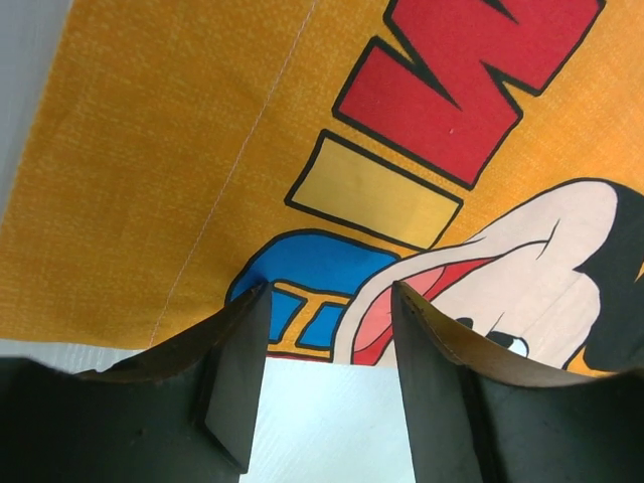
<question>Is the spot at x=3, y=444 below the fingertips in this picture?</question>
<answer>Yes</answer>
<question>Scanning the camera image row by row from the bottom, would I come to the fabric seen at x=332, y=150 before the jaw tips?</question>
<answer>No</answer>
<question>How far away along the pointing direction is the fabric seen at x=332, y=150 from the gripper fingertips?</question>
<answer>Approx. 0.021 m</answer>
